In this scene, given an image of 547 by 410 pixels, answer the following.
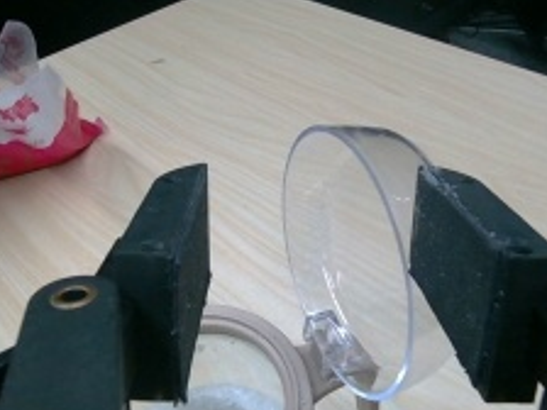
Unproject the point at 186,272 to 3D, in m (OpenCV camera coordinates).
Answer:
(-0.013, 0.010, 0.078)

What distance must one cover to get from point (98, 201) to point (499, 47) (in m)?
1.71

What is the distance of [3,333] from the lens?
0.32m

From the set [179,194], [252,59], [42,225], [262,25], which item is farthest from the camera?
[262,25]

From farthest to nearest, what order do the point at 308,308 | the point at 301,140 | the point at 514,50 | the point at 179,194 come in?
the point at 514,50
the point at 308,308
the point at 301,140
the point at 179,194

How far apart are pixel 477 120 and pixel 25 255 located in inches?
14.53

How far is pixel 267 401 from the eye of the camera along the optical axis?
21.0 centimetres

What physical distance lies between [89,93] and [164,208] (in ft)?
1.55

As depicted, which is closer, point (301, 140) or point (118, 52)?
point (301, 140)

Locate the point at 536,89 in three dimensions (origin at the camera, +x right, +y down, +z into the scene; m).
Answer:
(0.240, -0.106, 0.480)

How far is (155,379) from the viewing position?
7.7cm

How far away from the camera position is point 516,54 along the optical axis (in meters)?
1.72

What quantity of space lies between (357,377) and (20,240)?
29.3 cm

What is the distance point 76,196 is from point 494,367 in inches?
14.82

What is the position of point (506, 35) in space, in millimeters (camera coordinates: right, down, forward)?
(815, -593, 1823)

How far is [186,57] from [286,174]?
41.8 cm

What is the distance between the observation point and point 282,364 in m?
0.19

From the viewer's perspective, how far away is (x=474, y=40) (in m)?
1.81

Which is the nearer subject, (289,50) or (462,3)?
(289,50)

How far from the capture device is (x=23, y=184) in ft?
1.37

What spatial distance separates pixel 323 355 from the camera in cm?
18.1

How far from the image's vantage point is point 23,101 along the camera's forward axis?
35.3 cm

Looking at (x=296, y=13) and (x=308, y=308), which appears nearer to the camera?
(x=308, y=308)
